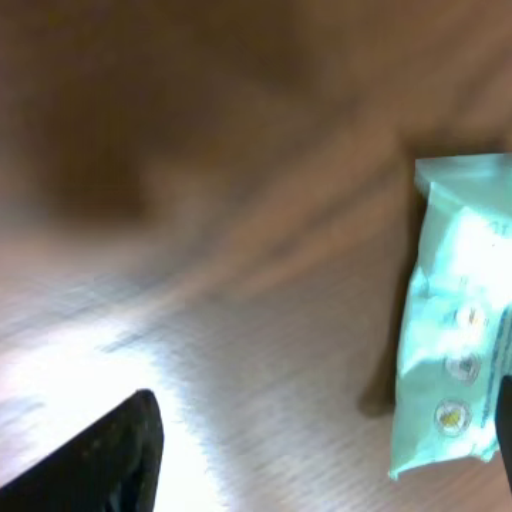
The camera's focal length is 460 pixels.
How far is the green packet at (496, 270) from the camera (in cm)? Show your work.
Physical size ≈ 12.1 cm
Endpoints: (479, 458), (508, 154)
Size in the image = sqrt((508 - 479)^2 + (458 - 154)^2) = 305 px
Distance from the camera = focal length * physical size / size in the image = 460 * 12.1 / 305 = 18.2 cm
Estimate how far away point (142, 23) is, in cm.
12.8
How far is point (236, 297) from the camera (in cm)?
16.0
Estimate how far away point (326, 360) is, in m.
0.180
